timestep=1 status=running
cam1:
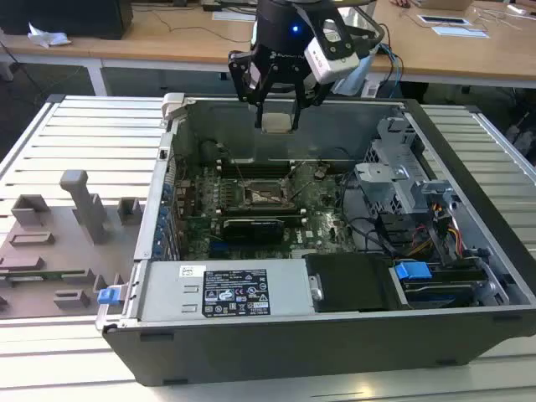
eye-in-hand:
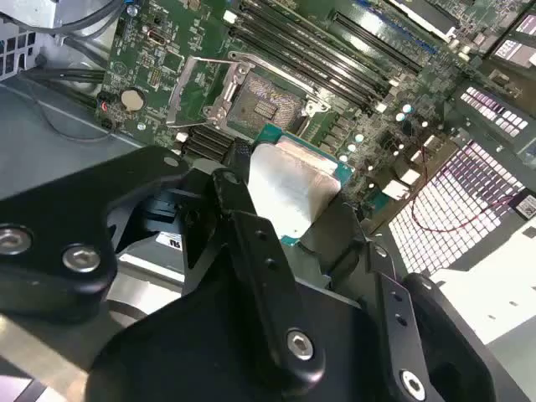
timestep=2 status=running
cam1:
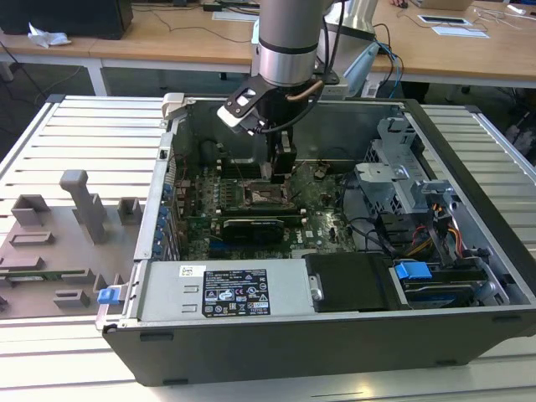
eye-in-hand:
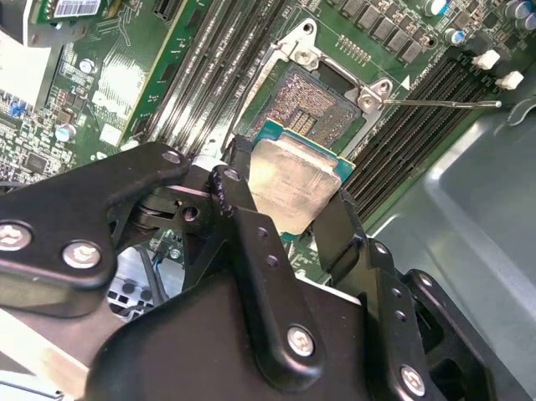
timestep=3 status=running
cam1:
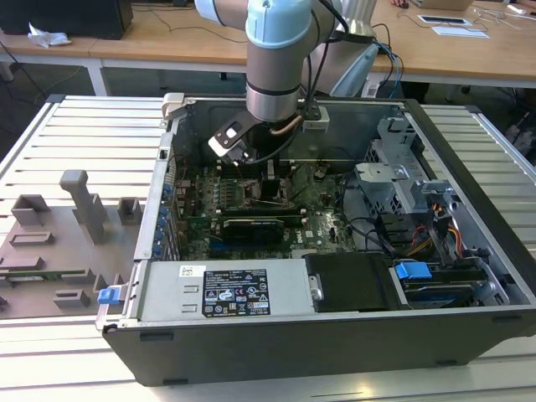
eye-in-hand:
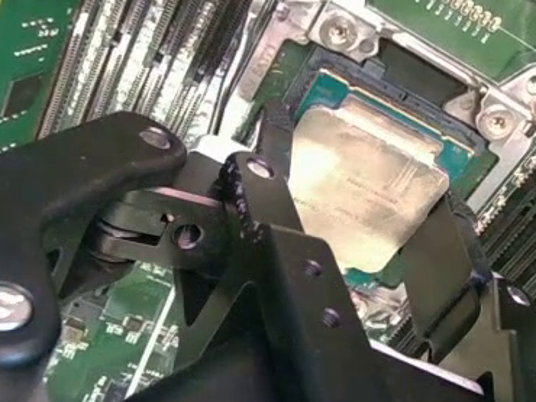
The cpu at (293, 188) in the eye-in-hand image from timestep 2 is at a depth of 14.5 centimetres.
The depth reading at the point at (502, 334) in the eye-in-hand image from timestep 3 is 9.7 centimetres.
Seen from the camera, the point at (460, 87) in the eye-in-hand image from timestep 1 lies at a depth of 29.4 centimetres.
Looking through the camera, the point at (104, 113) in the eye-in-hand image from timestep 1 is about 31.8 centimetres away.
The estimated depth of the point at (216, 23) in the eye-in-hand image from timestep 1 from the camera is 27.3 centimetres.
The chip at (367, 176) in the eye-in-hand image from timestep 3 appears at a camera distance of 14.1 centimetres.
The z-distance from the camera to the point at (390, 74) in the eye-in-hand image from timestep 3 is 14.0 centimetres.
